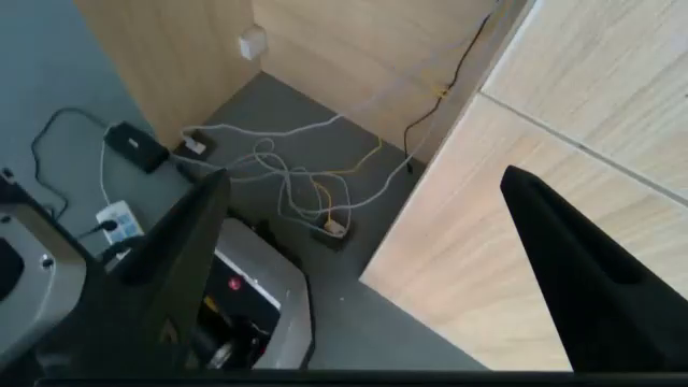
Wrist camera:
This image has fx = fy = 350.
**If you measured from the camera, would point x=589, y=56 or point x=282, y=63 be closer?**
point x=589, y=56

**What's the depth to point x=190, y=58? In mm, please. Just the number.**
1016

**Could you tell me how far apart point x=589, y=56 and point x=277, y=174 really are? In mm, please. Just the number.**
1040

**For this photo, is point x=479, y=258 or point x=277, y=174 closer to the camera?**
point x=479, y=258

**I wonder if point x=438, y=216 is further away from the camera than point x=329, y=111. (Y/N)**
N

